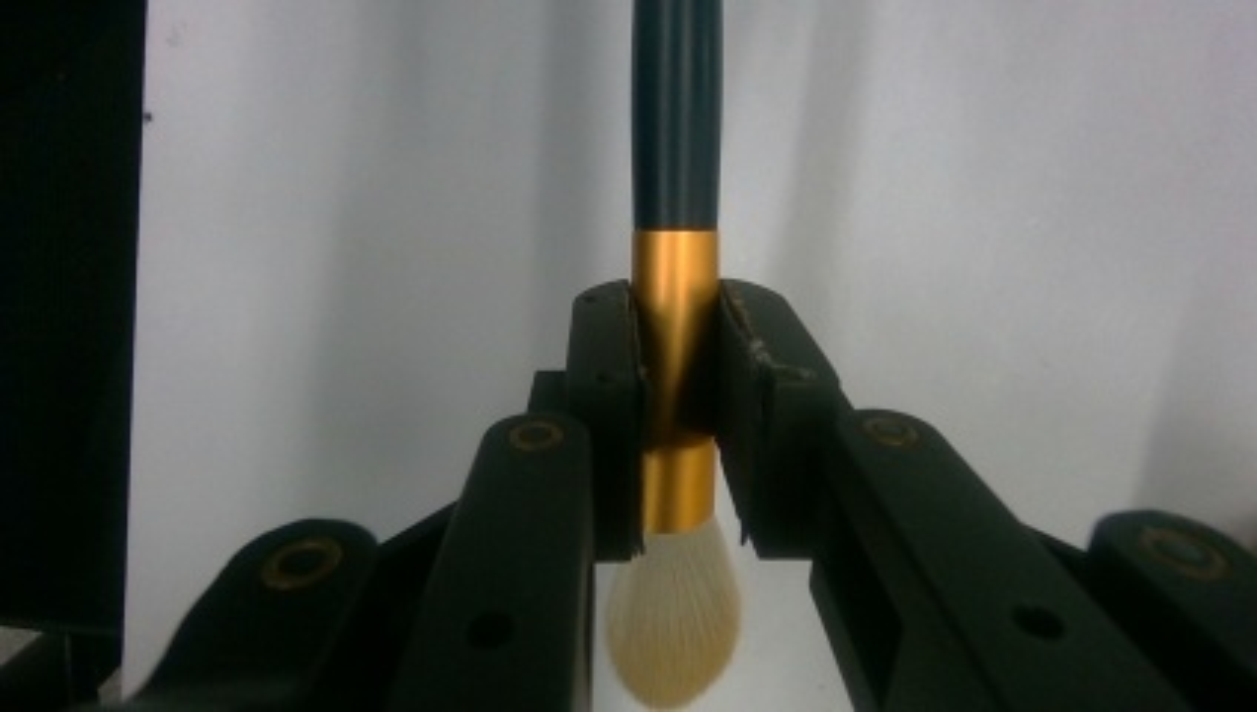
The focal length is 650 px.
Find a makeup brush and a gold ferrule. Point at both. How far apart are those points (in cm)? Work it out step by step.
Makeup brush: at (674, 603), depth ≈ 9.6 cm
Gold ferrule: at (674, 253), depth ≈ 8.5 cm
Gap across the image ≈ 5.1 cm
Depth gap = 9.6 - 8.5 = 1.1 cm
Distance = √(gap across the image² + depth gap²) = √(5.1² + 1.1²) = 5.2 cm
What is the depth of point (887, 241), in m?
0.158
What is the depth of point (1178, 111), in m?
0.154
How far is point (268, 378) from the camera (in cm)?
16.3
